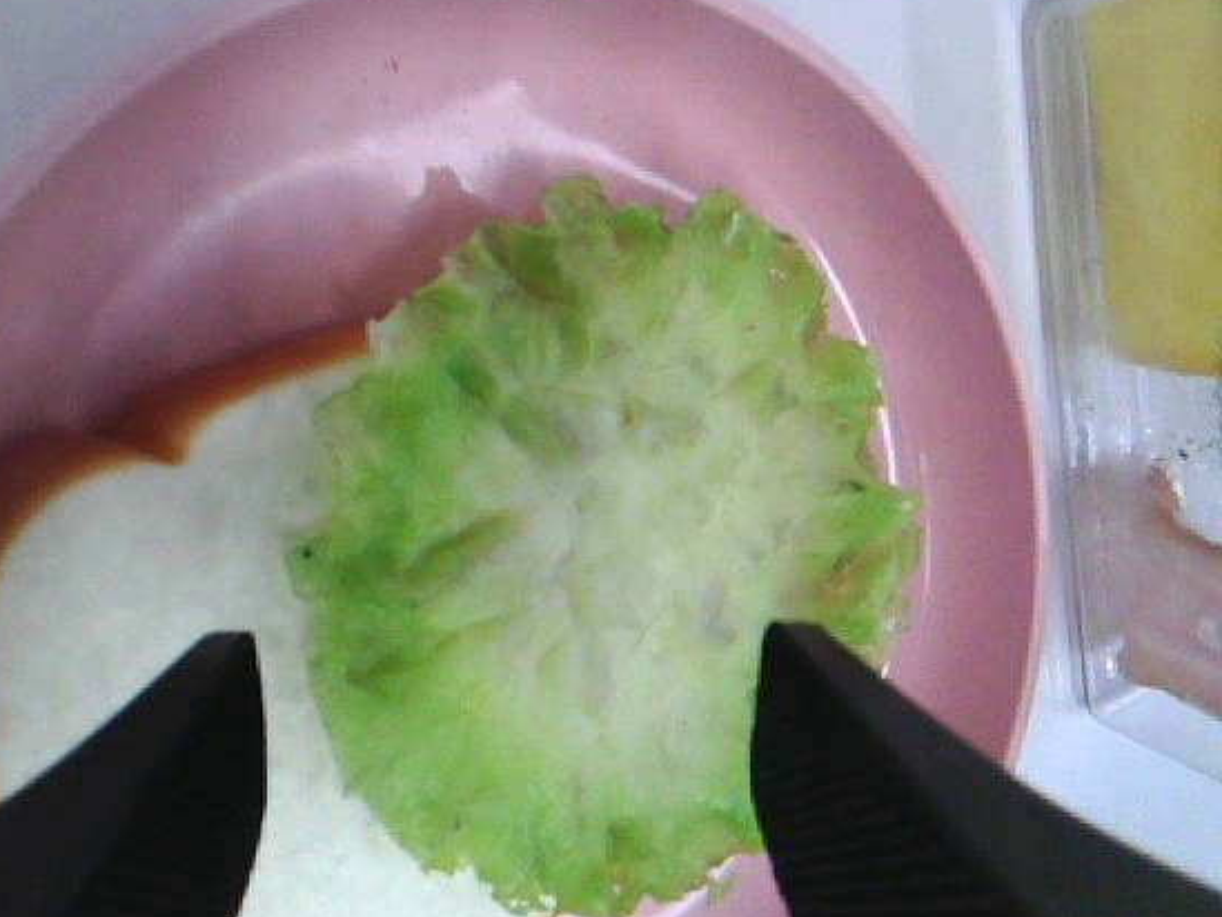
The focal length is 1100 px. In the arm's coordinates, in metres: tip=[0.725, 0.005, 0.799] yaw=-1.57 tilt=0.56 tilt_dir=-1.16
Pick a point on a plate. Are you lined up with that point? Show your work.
Plate: at (279, 174)
Where the gripper would land: (364, 604)
Gap right in the picture ≈ -0.005 m
Gap up in the picture ≈ 0.060 m
Picture right, in the arm's axes = (cos(yaw), sin(yaw)) = (cos(-1.57), sin(-1.57)) = (0.001, -1.000)
Picture up, in the arm's axes = (-sin(yaw), cos(yaw)) = (1.000, 0.001)
Move = gap right * picture right + gap up * picture up = -0.005 * (0.001, -1.000) + 0.060 * (1.000, 0.001) = (0.060, 0.005) m
Target = tip + move = (0.725, 0.005) + (0.060, 0.005) = (0.785, 0.010) m
Length of the move = sqrt(0.060^2 + 0.005^2) = 0.060 m
Lined up (within 0.02 m)? 0.060 >= 0.02, so no
